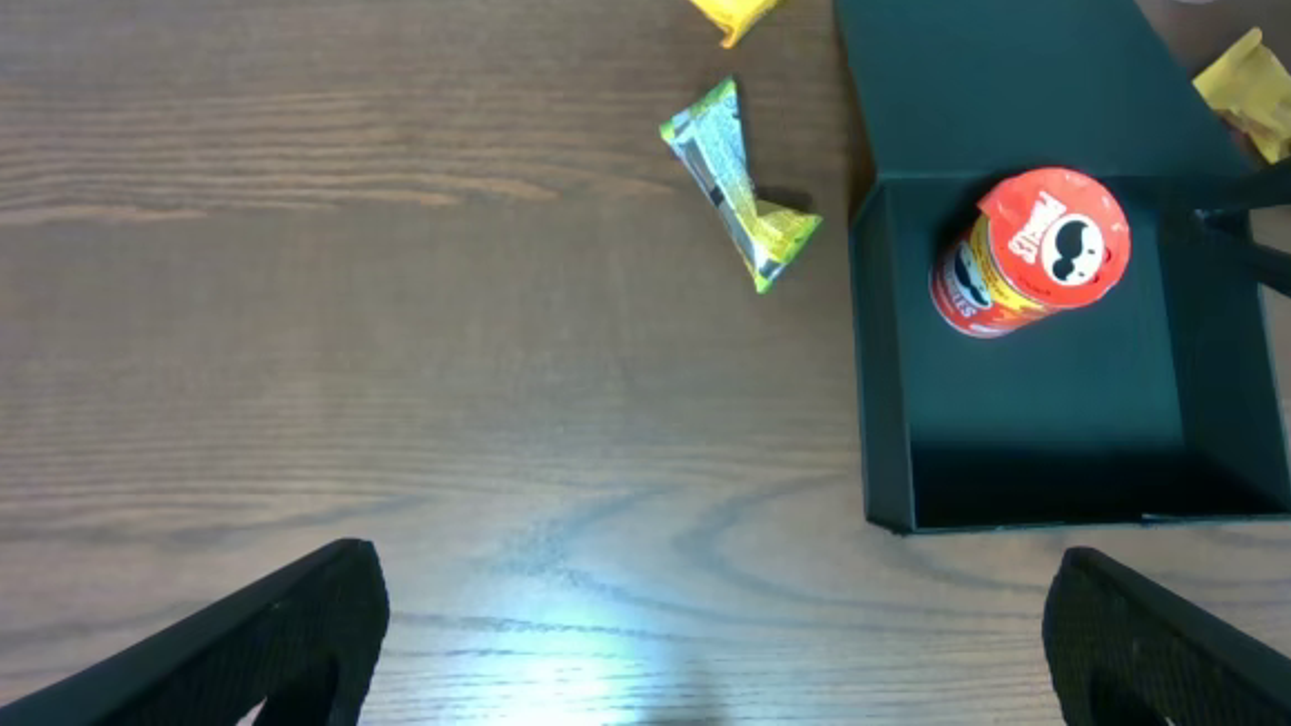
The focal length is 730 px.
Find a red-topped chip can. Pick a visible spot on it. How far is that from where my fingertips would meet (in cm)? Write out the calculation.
Where the fingertips would meet: at (703, 582), depth ≈ 9.5 cm
Red-topped chip can: at (1040, 259), depth ≈ 35.0 cm
Ahead = object depth − fingertip depth = 35.0 − 9.5 = 25.5 cm
Right of the fingertips ≈ 16.1 cm
Down from the fingertips ≈ -6.6 cm
Total distance = √(ahead² + right² + down²) = √(25.5² + 16.1² + (-6.6)²) = 30.9 cm
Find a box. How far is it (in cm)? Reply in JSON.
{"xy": [1094, 422], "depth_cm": 43.4}
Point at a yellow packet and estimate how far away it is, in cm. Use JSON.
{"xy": [1247, 87], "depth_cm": 44.7}
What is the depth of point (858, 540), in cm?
42.2
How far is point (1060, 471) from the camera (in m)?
0.43
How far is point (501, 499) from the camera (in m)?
0.42
